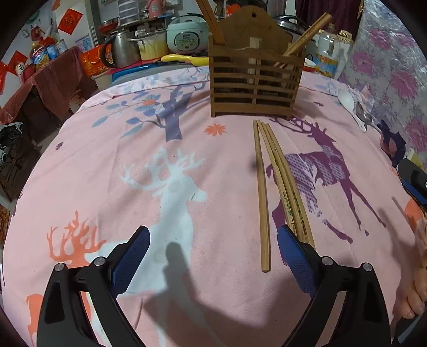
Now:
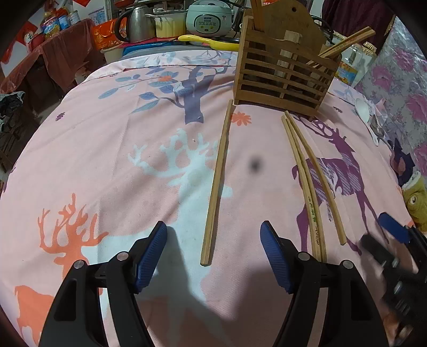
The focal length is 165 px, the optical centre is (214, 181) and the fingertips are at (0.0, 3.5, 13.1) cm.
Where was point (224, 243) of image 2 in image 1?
[201, 241]
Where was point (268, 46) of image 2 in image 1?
[232, 57]
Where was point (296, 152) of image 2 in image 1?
[270, 152]
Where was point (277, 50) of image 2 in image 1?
[241, 59]
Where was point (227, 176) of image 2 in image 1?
[202, 182]
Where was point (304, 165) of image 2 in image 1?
[279, 163]
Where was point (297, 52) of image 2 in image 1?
[260, 57]
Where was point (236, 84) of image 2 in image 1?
[210, 98]
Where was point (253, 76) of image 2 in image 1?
[223, 88]
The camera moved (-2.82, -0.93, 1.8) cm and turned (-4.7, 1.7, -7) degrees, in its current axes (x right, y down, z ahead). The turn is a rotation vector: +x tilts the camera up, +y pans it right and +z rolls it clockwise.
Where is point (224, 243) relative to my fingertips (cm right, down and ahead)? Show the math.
In image 1: (201, 241)
Lens distortion: small
Without the rotation = (201, 241) rotated by (4.7, -1.7, 7) degrees = (190, 224)
Disparity in x = 190 - 224 = -34 px
Pixels from centre = 190 - 214 = -24 px
Depth = (focal length · move right - pixels from centre · move ahead) / disparity = (165 · (-2.82) - (-24) · 1.8) / (-34) = (-465.3 - (-43.2)) / (-34) = -422.1 / (-34) = 12.4 cm
Right of the camera ≈ 0.8 cm
Down from the camera ≈ 4.9 cm
From the fingertips = (right, down, depth) - fingertips = (0.8, 4.9, 12.4) - (0.0, 3.5, 13.1) = (0.8, 1.4, -0.7) cm
Is that point where the fingertips would close? maybe
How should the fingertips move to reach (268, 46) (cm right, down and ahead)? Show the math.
In image 1: (232, 57)
Lens distortion: too large to triangulate
Depth ≈ 14.8 cm
Right of the camera ≈ 6.9 cm
Down from the camera ≈ -17.3 cm
From the fingertips = (right, down, depth) - fingertips = (6.9, -17.3, 14.8) - (0.0, 3.5, 13.1) = (6.9, -20.8, 1.7) cm
Is that point where the fingertips would close? no
